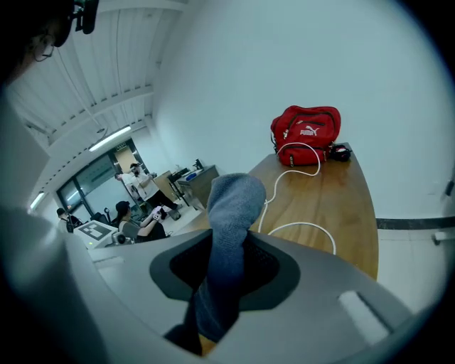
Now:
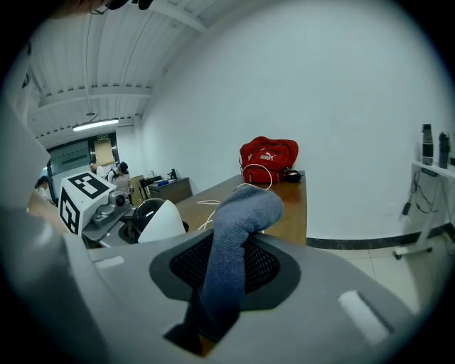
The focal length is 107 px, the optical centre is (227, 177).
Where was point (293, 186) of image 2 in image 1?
[344, 166]
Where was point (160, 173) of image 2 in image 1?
[185, 165]
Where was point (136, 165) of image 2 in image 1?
[160, 163]
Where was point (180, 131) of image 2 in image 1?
[194, 120]
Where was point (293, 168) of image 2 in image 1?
[336, 141]
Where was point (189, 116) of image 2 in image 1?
[199, 100]
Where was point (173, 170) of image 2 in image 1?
[197, 160]
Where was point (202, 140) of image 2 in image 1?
[220, 123]
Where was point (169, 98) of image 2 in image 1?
[173, 89]
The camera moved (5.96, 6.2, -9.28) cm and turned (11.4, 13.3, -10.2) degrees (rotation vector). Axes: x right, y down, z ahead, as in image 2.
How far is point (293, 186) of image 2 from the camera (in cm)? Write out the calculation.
Same point in image 1: (344, 166)
Lens distortion: too large to triangulate
Depth ≈ 47.4 cm
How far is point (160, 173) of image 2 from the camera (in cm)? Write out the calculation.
Same point in image 1: (185, 165)
Lens distortion: too large to triangulate
Depth ≈ 236.1 cm
